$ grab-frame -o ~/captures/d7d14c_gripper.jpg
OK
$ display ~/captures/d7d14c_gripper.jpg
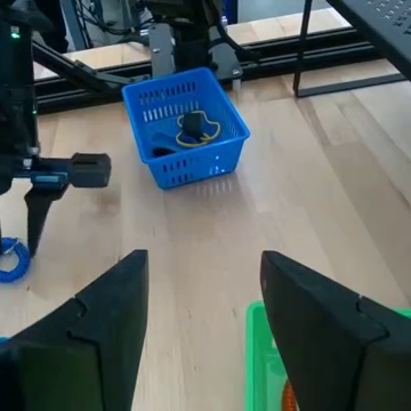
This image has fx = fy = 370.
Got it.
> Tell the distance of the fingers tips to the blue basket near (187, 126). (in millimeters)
Approximately 359 millimeters.
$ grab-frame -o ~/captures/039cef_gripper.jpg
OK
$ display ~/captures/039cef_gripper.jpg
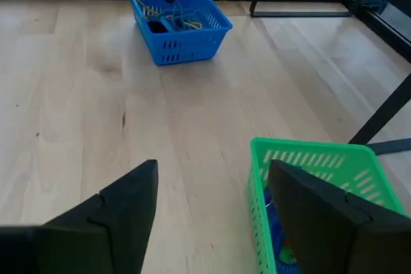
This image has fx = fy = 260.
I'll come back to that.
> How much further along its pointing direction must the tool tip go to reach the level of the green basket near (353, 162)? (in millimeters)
Approximately 117 millimeters.
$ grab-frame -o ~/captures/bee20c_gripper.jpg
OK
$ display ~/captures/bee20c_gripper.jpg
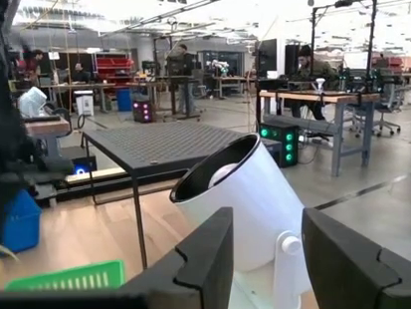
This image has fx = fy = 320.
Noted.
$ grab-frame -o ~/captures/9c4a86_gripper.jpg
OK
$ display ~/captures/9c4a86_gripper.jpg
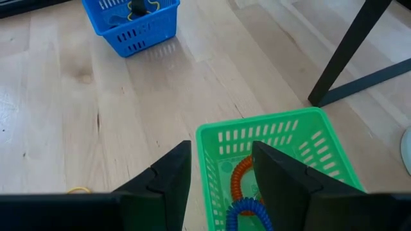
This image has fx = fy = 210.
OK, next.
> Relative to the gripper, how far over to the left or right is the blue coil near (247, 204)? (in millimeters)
25 millimeters right.
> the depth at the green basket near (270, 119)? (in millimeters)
Approximately 181 millimeters.
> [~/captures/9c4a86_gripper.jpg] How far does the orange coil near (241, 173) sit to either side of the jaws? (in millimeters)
25 millimeters right.
